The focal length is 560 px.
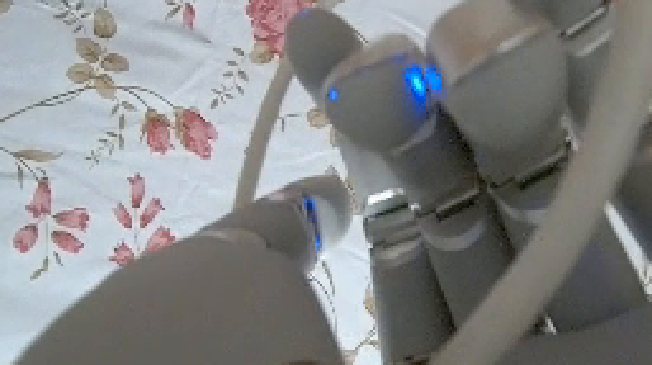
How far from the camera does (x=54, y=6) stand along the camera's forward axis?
497 millimetres

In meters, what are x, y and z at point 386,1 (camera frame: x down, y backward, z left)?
(-0.145, -0.491, -0.055)

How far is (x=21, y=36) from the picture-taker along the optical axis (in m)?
0.497

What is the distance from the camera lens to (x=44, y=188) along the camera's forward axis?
1.597 feet

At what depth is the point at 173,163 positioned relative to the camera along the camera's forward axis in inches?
19.06

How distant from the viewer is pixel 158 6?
1.623 ft

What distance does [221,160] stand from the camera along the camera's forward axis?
483 millimetres

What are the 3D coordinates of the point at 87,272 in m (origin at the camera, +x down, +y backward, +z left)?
(0.067, -0.480, 0.188)

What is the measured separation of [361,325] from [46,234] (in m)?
0.262

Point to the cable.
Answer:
(607, 133)

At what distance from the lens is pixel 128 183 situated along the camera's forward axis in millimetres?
484

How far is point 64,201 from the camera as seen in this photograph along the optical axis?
485 mm
